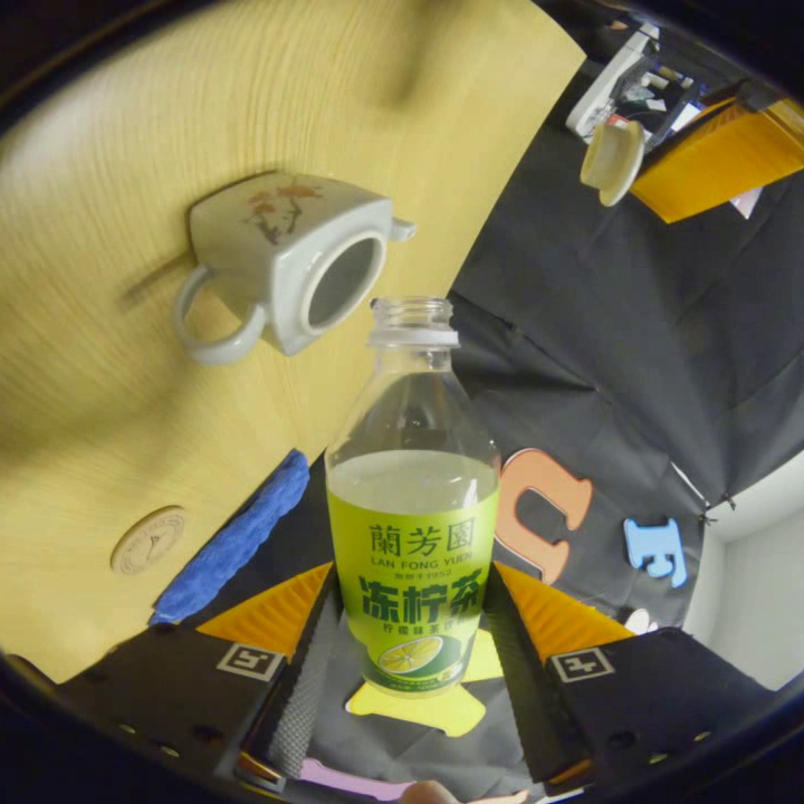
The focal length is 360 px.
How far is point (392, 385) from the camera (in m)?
0.109
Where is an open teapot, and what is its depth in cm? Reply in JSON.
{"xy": [294, 264], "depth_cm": 9.9}
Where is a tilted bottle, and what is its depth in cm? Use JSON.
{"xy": [414, 525], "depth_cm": 9.4}
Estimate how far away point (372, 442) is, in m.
0.103
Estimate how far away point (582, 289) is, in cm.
86.0
